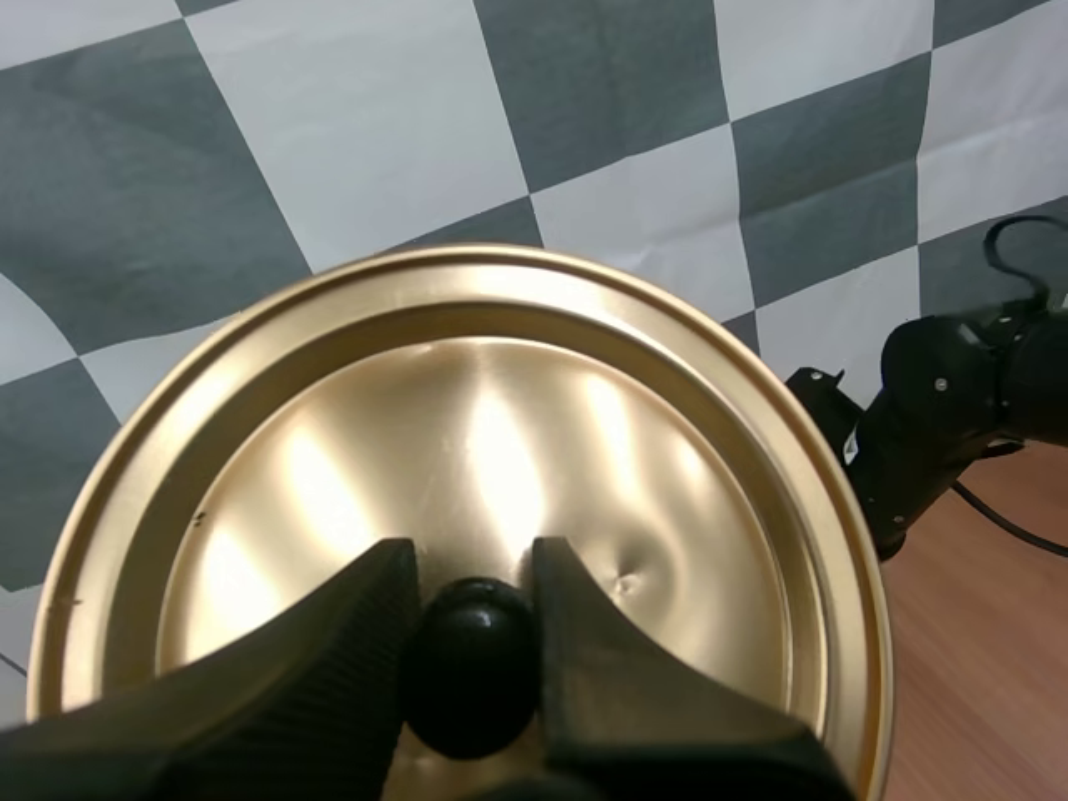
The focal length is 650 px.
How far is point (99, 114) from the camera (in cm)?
35.8
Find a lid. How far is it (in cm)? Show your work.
Location: (473, 401)
Opposite edges: (99, 464), (866, 539)
Size in pixels = sqrt((866 - 99)^2 + (539 - 464)^2) = 771 px
Physical size: about 16.0 cm
Depth = focal length * physical size / size in pixels = 650 * 16.0 / 771 = 13.5 cm
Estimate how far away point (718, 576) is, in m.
0.146
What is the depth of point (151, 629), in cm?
13.7
